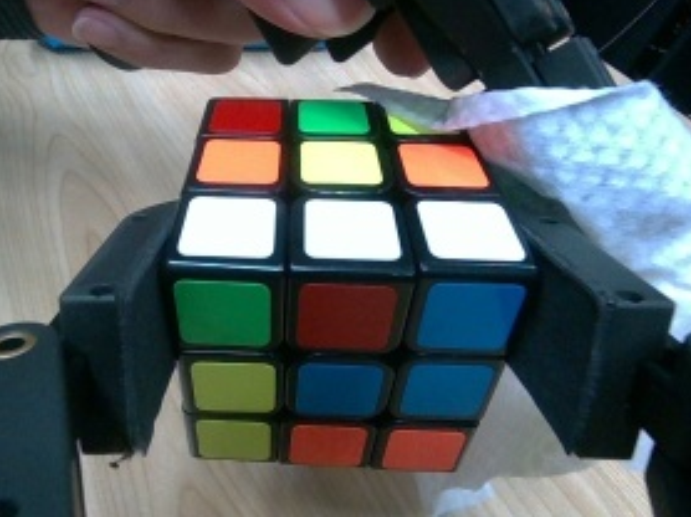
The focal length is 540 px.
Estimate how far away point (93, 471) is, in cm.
16.1
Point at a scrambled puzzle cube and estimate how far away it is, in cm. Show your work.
Position in the image: (351, 269)
Edges: (164, 274), (529, 292)
Size in pixels = √((529 − 164)² + (292 − 274)²) = 365 px
True size ≈ 4.9 cm
Depth = focal length × true size ÷ size in pixels = 540 × 4.9 ÷ 365 = 7.2 cm
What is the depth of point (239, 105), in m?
0.103
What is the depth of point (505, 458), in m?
0.109
